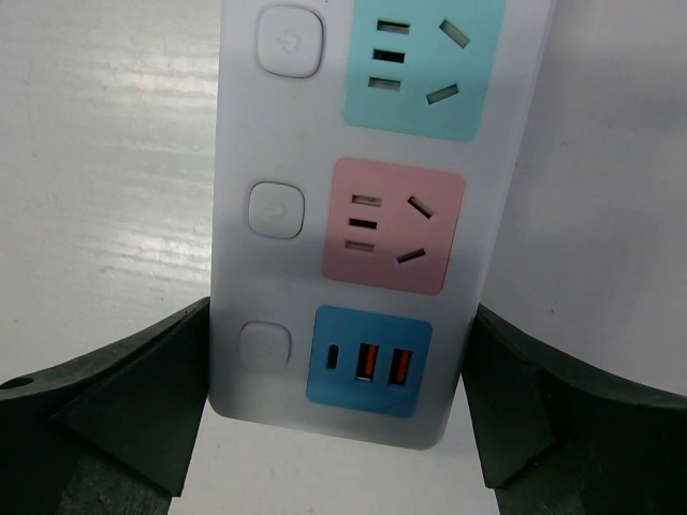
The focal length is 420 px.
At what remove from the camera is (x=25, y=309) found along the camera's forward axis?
0.159m

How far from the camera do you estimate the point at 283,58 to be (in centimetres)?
9.5

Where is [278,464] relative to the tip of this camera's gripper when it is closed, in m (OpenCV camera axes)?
(-0.025, 0.068, 0.025)

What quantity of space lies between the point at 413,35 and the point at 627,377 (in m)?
0.137

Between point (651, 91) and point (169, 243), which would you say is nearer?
point (651, 91)

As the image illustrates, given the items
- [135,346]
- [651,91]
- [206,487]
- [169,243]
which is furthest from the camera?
[206,487]

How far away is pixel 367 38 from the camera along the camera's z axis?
0.093 metres

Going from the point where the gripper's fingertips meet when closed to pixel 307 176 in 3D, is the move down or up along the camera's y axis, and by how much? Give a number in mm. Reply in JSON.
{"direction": "up", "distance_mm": 38}

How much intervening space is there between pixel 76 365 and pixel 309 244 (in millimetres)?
57

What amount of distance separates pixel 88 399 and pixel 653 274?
0.522 ft

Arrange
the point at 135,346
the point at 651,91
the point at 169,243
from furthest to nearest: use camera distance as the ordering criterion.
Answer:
1. the point at 169,243
2. the point at 651,91
3. the point at 135,346

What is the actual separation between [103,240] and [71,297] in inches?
1.12

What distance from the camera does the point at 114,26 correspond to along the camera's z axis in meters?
0.124

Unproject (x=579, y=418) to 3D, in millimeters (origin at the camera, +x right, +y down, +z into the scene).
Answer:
(36, 26, 66)

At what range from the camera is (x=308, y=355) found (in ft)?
0.386

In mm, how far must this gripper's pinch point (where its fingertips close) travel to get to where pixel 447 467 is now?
82

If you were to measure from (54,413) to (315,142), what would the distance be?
0.073m

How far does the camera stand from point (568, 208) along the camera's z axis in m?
0.131

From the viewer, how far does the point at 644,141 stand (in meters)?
0.123

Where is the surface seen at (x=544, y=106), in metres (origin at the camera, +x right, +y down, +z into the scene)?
(0.056, -0.043, 0.122)

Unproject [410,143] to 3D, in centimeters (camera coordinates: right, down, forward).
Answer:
(1.4, -2.6, 9.9)

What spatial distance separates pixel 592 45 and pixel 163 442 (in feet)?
0.509

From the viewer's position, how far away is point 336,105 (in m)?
0.097

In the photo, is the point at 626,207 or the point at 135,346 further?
the point at 626,207

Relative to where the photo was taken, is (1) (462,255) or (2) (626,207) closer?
(1) (462,255)

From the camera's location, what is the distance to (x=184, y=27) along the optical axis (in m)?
0.122

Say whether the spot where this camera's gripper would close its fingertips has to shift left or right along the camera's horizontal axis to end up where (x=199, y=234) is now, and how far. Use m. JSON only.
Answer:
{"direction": "left", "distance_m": 0.047}
